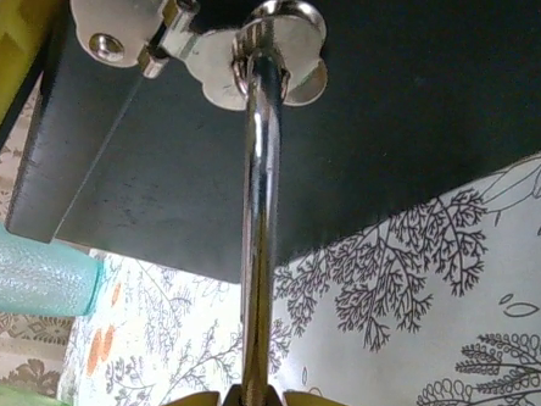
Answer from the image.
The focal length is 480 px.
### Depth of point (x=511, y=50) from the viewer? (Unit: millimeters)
That's 74 millimeters.

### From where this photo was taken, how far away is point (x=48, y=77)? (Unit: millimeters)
Somewhere near 81 millimeters.

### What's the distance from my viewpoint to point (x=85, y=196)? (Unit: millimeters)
116 millimeters.

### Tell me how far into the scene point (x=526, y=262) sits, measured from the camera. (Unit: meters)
It's about 0.088 meters away.

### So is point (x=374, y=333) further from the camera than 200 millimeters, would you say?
no

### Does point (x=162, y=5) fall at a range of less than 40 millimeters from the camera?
no

